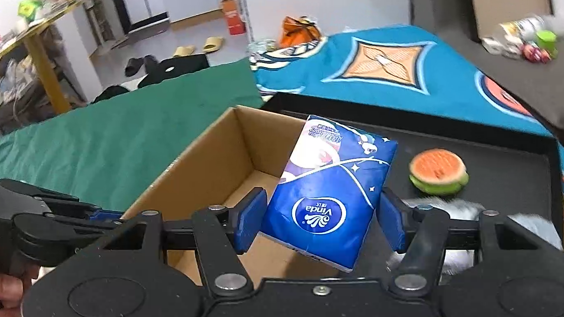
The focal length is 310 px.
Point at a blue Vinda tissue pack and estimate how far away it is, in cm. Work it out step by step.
Position in the image: (329, 194)
Endpoints: (304, 254), (353, 127)
Size in pixels = sqrt((353 - 304)^2 + (254 - 127)^2) = 136 px
Actual size: about 5.7 cm
Depth = focal length * actual size / size in pixels = 310 * 5.7 / 136 = 13.0 cm
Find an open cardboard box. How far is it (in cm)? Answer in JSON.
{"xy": [214, 161], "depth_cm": 31.5}
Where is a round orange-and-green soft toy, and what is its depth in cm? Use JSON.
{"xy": [438, 173], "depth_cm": 30.4}
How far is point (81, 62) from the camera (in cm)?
145.9
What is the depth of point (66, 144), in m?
0.525
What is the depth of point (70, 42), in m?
1.332
